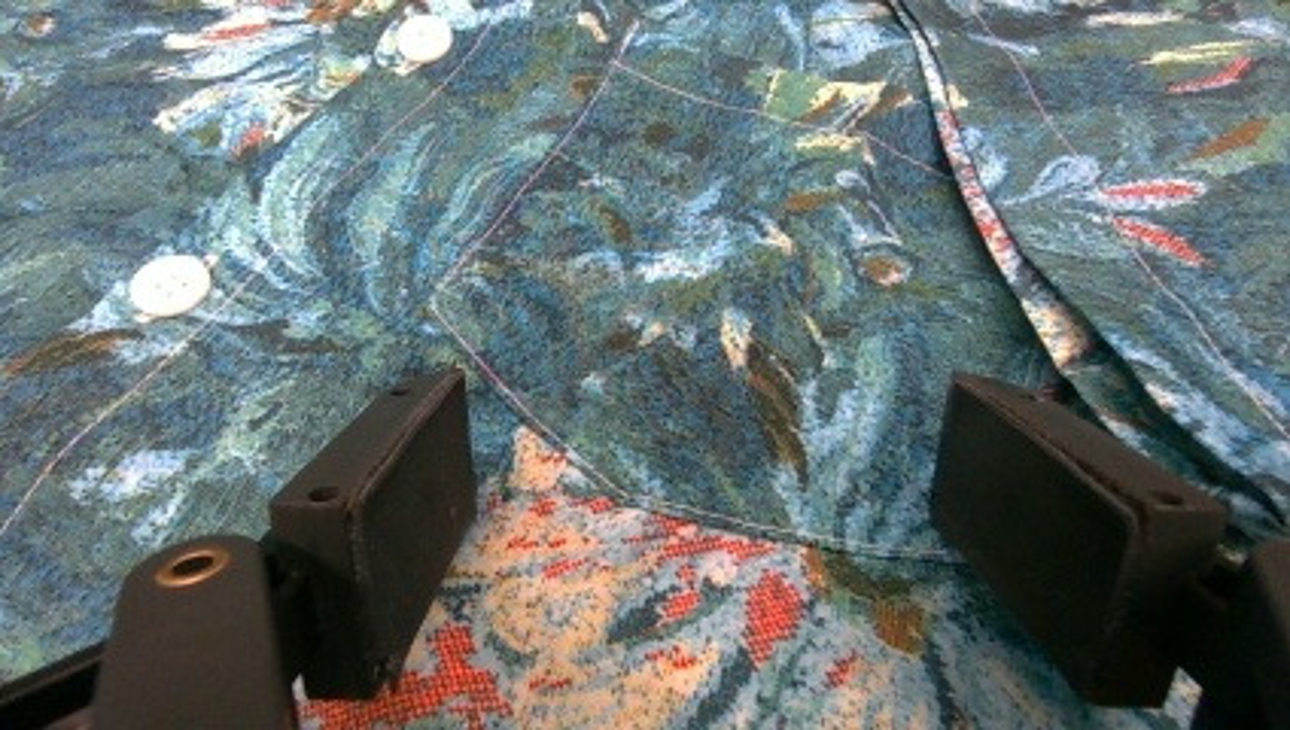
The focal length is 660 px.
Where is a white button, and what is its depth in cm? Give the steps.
Location: (168, 284)
Endpoints: (129, 288), (211, 288)
Apparent size = 211 - 129 = 82 px
Actual size ≈ 1.9 cm
Distance from the camera = focal length × actual size / apparent size = 660 × 1.9 / 82 = 15.3 cm
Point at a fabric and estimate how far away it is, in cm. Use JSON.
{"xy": [686, 305], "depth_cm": 14.1}
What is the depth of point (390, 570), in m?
0.071
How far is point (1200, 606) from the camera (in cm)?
6.2
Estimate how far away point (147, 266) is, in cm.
15.1
